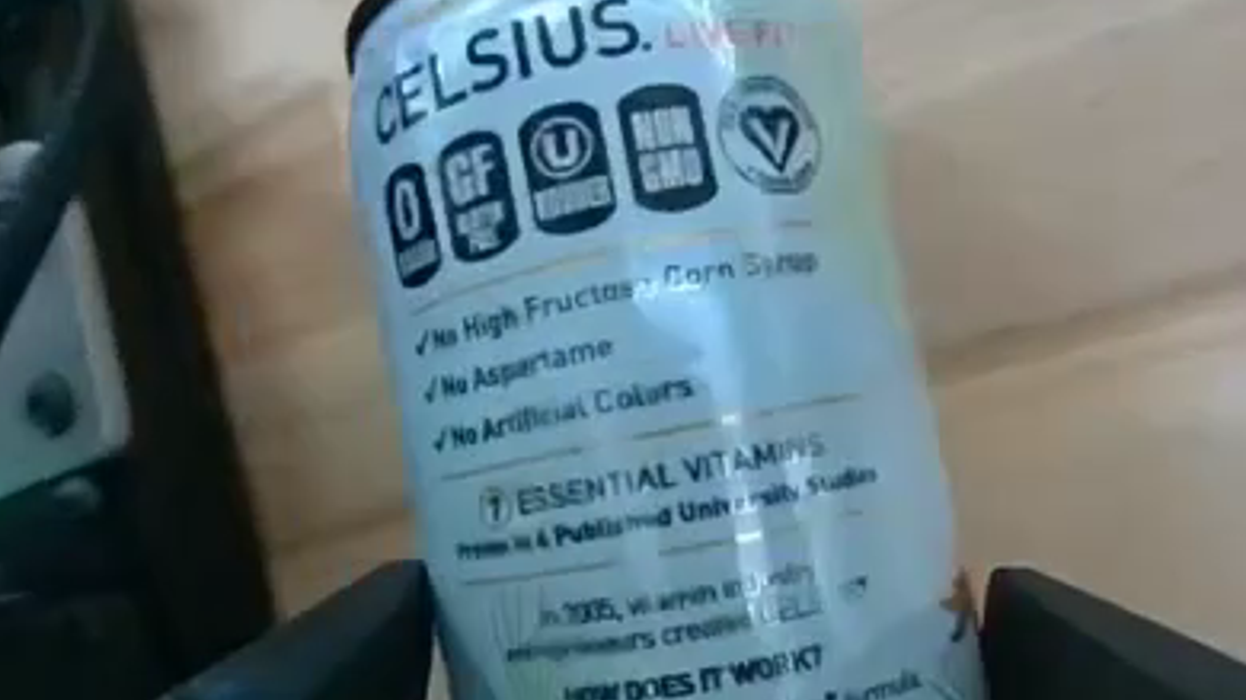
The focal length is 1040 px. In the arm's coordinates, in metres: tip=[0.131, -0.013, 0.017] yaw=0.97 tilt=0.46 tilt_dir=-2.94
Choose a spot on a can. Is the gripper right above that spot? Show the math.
Can: at (675, 445)
Where the gripper would land: (711, 608)
Error right in the picture ≈ 0.003 m
Error up in the picture ≈ 0.019 m
Picture right, in the arm's axes = (cos(yaw), sin(yaw)) = (cos(0.97), sin(0.97)) = (0.565, 0.825)
Picture up, in the arm's axes = (-sin(yaw), cos(yaw)) = (-0.825, 0.565)
Move = error right * picture right + error up * picture up = 0.003 * (0.565, 0.825) + 0.019 * (-0.825, 0.565) = (-0.014, 0.013) m
Goal = tip + move = (0.131, -0.013) + (-0.014, 0.013) = (0.117, 0.000) m
Length of the move = sqrt((-0.014)^2 + 0.013^2) = 0.019 m
Lined up (within 0.02 m)? 0.019 < 0.02, so yes
